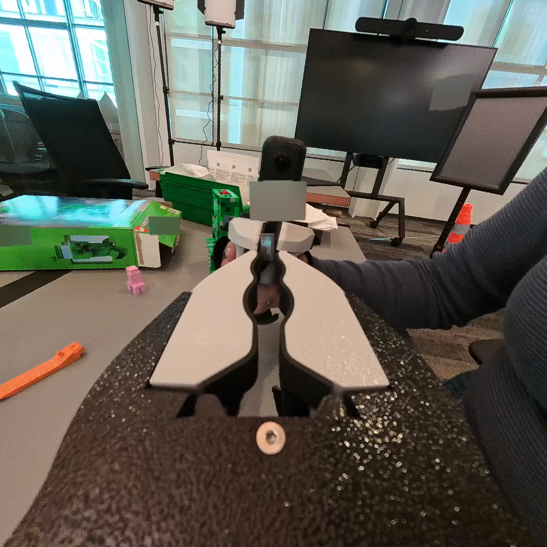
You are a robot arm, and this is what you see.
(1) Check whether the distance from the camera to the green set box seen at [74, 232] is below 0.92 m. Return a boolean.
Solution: true
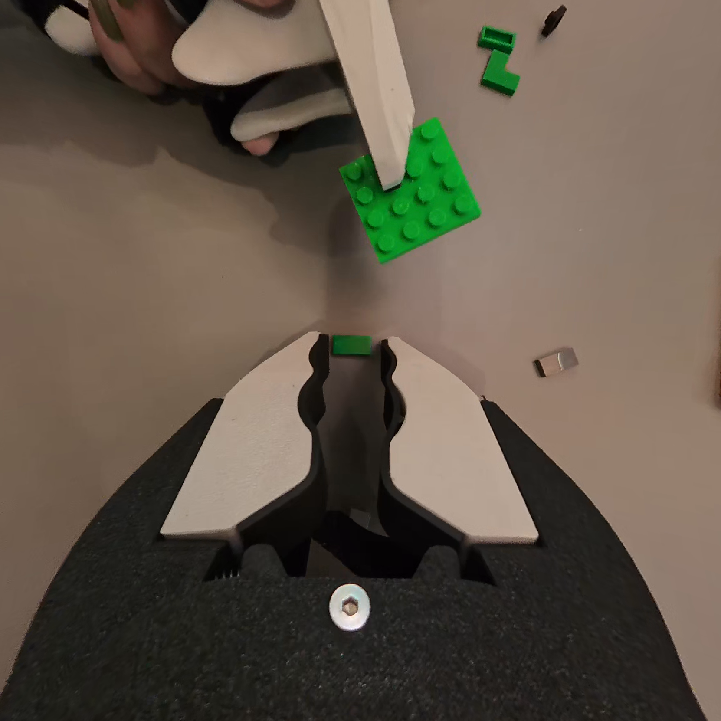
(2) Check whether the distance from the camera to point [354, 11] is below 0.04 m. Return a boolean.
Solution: false
